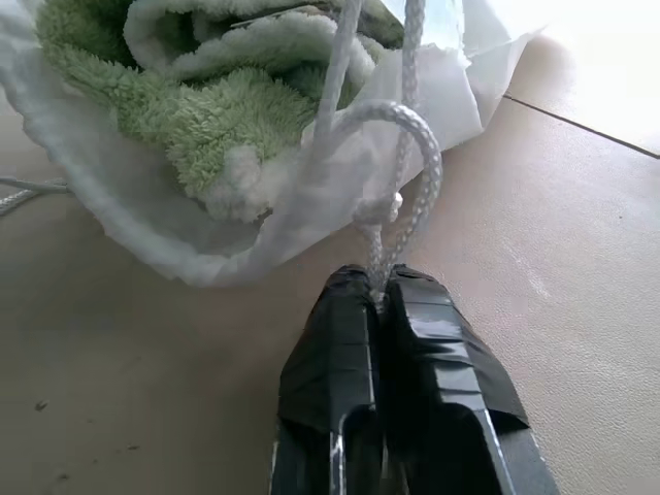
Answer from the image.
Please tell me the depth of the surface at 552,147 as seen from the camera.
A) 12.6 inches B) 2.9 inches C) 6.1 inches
C
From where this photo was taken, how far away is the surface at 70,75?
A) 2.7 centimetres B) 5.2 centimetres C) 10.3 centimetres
C
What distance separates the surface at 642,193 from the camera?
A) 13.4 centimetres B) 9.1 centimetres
A
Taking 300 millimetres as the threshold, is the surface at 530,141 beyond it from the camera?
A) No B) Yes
A
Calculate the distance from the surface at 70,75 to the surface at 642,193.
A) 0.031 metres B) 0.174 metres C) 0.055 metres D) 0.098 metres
B
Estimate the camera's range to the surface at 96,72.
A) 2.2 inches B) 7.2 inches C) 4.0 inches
C
